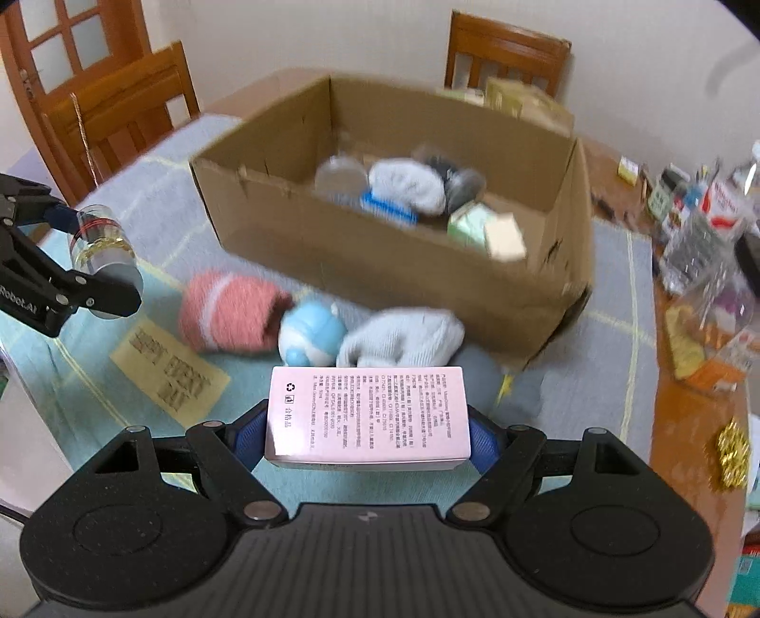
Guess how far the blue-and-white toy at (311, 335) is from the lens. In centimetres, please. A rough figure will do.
Close to 22 centimetres.
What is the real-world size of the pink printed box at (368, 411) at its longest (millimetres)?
My estimate is 69 millimetres.
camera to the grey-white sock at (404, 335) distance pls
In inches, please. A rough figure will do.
It's 8 inches away.
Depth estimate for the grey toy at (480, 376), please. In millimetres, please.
It's about 207 millimetres away.
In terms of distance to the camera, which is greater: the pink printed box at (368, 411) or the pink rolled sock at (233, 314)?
The pink rolled sock, I'd say.
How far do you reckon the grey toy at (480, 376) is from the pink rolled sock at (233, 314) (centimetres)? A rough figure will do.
Just about 17 centimetres.
